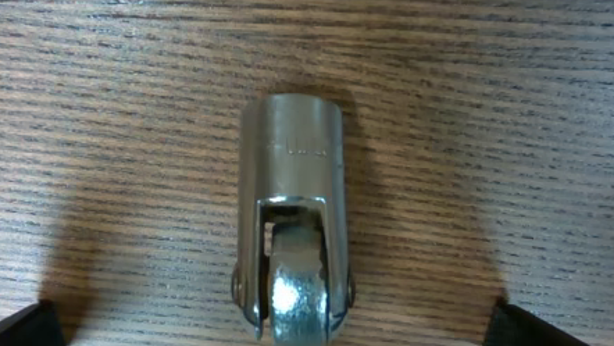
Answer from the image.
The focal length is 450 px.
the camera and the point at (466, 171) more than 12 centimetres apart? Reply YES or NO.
NO
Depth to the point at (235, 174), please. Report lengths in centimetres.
Roughly 8.4 centimetres from the viewpoint.
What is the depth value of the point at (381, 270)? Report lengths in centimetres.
Around 9.5 centimetres.
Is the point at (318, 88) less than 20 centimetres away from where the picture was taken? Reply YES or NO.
YES
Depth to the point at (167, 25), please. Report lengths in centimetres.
It's 7.3 centimetres away.
